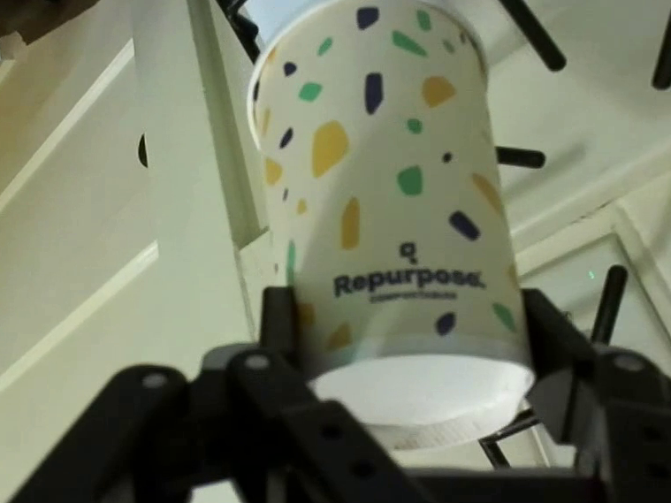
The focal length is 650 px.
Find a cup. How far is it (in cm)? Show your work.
Position in the image: (367, 89)
Edges: (272, 235), (501, 200)
Size in the image = √((501 − 272)² + (235 − 200)²) = 232 px
Physical size ≈ 5.9 cm
Depth = focal length × physical size / size in the image = 650 × 5.9 / 232 = 16.5 cm
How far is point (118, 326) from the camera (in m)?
0.83
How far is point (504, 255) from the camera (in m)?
0.16
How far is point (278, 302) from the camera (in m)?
0.15
